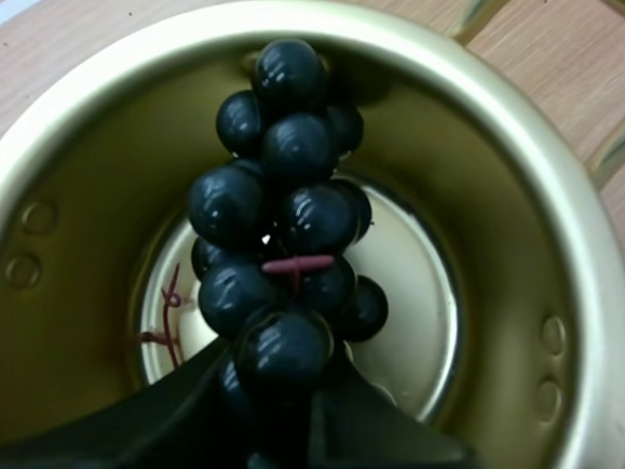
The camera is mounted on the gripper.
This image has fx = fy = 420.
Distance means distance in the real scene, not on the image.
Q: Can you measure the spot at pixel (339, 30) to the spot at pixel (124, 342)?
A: About 13.0 centimetres
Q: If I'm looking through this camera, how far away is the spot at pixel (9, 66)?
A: About 20.3 centimetres
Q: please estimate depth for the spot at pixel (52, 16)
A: About 20.7 centimetres
